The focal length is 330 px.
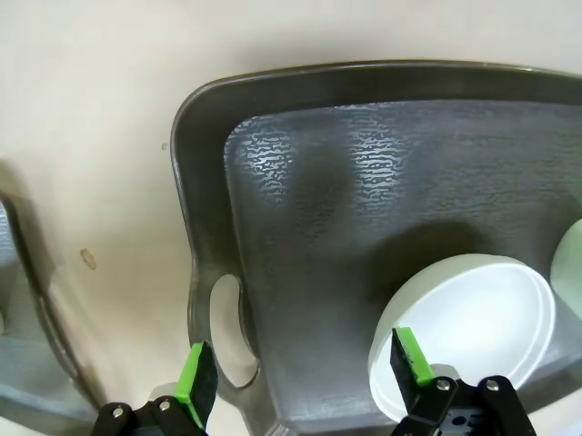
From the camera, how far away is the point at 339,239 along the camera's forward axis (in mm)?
184

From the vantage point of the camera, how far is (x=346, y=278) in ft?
0.629

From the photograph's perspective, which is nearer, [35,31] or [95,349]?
[35,31]

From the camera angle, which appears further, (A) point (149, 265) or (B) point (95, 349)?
(B) point (95, 349)

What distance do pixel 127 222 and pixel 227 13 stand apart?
5.33 inches

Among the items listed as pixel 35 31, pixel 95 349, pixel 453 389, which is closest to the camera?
pixel 453 389

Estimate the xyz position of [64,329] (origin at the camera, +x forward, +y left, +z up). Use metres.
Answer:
(0.218, 0.186, -0.088)

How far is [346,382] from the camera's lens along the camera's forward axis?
220 millimetres

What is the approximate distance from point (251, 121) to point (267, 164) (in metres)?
0.025

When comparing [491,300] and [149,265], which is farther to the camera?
[149,265]

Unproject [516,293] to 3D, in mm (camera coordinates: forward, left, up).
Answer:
(153, -128, -40)

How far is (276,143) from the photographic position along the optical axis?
16.8 centimetres

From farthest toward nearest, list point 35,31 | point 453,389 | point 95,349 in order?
point 95,349 > point 35,31 > point 453,389

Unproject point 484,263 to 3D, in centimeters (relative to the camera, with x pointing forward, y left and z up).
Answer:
(14.0, -9.4, -2.0)

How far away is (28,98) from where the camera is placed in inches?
6.30

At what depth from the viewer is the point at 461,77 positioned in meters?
0.137

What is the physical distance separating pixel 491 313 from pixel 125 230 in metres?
0.230

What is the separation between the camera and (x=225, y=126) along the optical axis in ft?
0.525

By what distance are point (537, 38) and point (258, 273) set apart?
0.238m

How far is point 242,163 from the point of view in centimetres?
17.2

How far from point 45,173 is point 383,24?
22.7cm

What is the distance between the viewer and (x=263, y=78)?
0.133 m

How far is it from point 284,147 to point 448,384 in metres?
0.133
